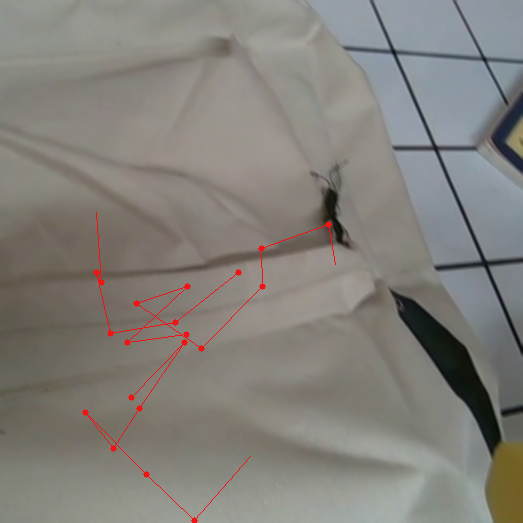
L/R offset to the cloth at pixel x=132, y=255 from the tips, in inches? 1.9 left
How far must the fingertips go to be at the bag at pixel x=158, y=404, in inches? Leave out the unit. 6.1
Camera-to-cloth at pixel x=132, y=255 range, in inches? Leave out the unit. 10.6
